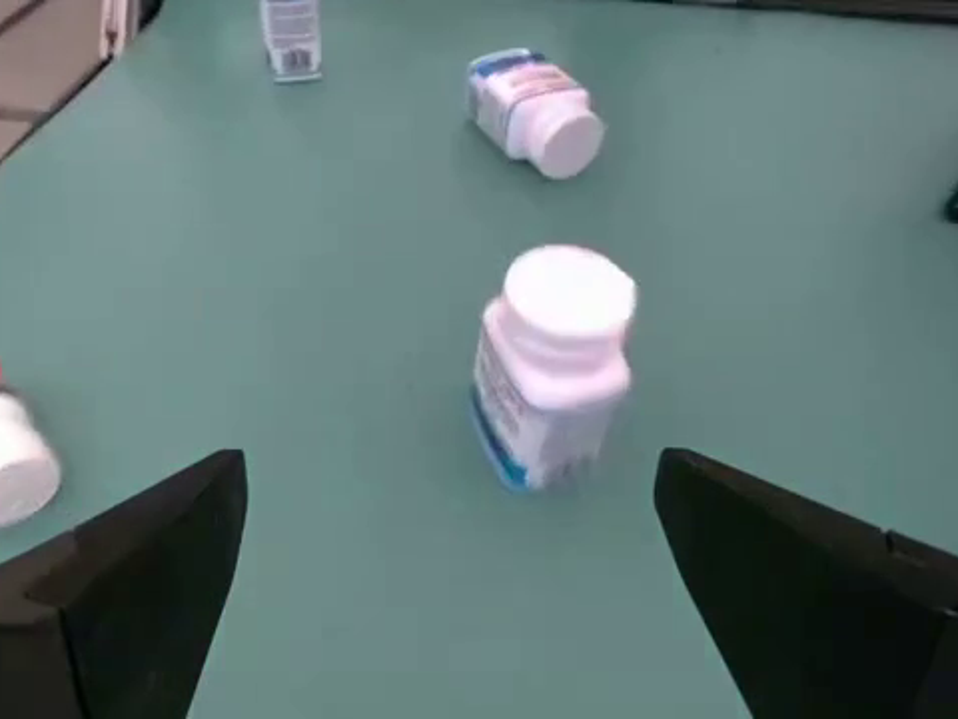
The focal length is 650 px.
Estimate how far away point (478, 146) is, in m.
0.379
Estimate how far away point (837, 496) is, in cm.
23.9
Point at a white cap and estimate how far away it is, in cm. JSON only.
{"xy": [565, 128], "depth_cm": 33.8}
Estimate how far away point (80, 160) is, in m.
0.375
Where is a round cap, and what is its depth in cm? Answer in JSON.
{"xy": [569, 290], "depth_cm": 19.2}
